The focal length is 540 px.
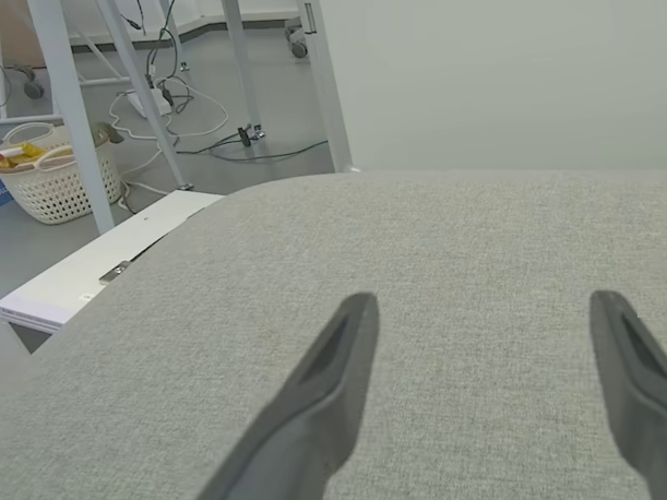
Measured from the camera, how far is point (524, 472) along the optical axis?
194 mm

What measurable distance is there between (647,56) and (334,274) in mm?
454

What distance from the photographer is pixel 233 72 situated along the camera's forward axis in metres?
2.45

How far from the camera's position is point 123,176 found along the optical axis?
1640 millimetres

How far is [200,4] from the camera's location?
2.98 meters

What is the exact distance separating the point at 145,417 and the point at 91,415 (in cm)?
3.2

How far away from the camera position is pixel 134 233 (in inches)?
36.26

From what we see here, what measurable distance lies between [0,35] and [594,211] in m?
2.83

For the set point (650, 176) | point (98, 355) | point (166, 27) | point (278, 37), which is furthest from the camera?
point (278, 37)

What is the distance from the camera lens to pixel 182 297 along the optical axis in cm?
36.8

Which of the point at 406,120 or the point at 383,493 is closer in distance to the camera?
the point at 383,493

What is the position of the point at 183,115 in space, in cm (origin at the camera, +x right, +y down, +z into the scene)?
(-51.0, -47.9, 207.8)

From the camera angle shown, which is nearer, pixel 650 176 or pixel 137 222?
pixel 650 176

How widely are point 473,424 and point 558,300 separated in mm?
90

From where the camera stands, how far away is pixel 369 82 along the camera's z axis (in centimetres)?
69.9

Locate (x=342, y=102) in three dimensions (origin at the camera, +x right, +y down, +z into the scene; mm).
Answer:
(15, -198, 735)

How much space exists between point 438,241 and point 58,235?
4.419 ft

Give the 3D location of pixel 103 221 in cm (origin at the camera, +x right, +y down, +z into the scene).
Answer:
(-44.8, -5.7, 120.1)

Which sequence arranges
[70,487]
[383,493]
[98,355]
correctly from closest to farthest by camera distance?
1. [383,493]
2. [70,487]
3. [98,355]

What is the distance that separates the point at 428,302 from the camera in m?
0.29

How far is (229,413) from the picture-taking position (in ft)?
0.87

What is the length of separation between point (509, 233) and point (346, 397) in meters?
0.27

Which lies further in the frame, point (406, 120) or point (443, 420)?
point (406, 120)
